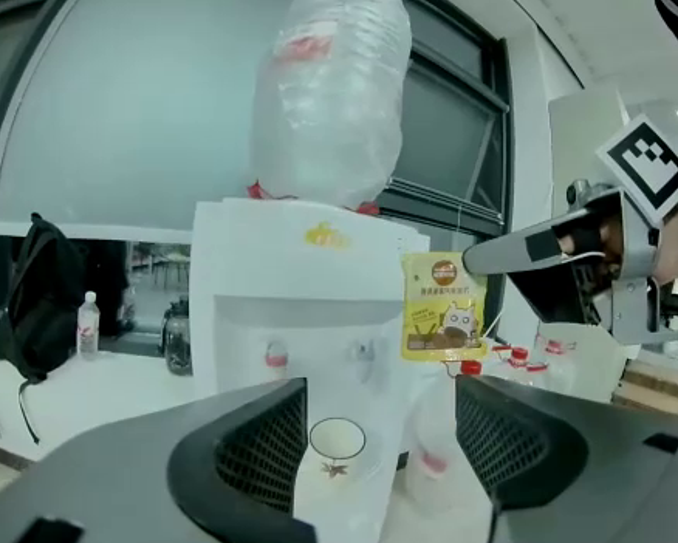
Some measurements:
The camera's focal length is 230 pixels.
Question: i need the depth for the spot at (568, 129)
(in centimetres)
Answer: 78.1

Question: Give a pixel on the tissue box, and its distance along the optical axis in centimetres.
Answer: tissue box not visible

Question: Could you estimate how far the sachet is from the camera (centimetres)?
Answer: 19.6

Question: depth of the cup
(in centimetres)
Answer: 30.1

